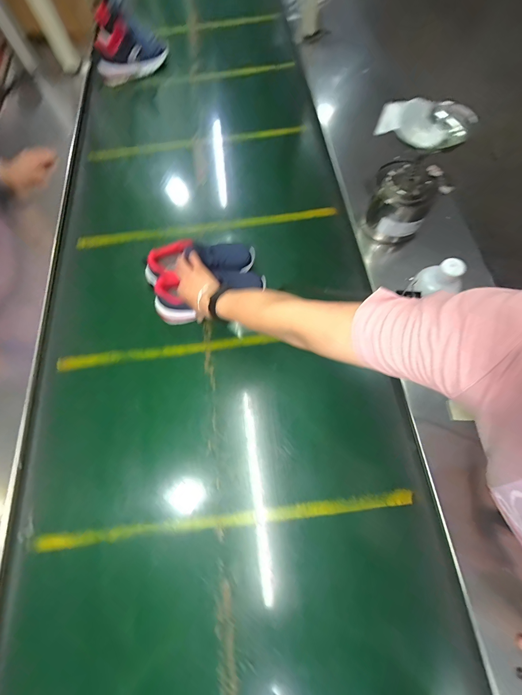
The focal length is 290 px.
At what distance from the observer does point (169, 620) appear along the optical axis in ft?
1.59

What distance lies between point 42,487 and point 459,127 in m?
1.06

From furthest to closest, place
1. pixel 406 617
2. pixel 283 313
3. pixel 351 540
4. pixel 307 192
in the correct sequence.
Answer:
1. pixel 307 192
2. pixel 351 540
3. pixel 406 617
4. pixel 283 313

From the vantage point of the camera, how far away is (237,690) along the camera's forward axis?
448 millimetres

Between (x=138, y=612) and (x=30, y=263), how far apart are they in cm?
102.8

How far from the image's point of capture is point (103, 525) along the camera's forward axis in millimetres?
544

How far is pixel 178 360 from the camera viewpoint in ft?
2.12

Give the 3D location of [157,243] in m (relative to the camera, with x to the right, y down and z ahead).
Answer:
(-0.291, -0.293, 0.807)

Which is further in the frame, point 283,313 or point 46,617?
point 46,617

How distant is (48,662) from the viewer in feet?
1.54

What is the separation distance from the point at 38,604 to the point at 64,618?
0.186ft

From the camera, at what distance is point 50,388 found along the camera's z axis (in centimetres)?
64.5

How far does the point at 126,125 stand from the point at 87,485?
1378 millimetres

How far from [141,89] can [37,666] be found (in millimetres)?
1682

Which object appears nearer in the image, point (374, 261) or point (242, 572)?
point (242, 572)

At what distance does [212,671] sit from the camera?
0.46m

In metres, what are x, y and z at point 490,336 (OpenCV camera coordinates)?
(0.169, -0.008, 0.212)

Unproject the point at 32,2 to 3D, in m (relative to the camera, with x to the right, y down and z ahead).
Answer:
(-0.733, -1.108, 0.920)

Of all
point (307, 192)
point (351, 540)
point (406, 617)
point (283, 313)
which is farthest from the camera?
point (307, 192)

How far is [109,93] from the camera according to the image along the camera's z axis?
3.683 feet

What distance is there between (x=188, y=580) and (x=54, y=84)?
175.2 cm

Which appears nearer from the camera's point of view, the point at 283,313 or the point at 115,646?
the point at 283,313

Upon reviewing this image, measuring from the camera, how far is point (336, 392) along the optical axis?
2.518ft
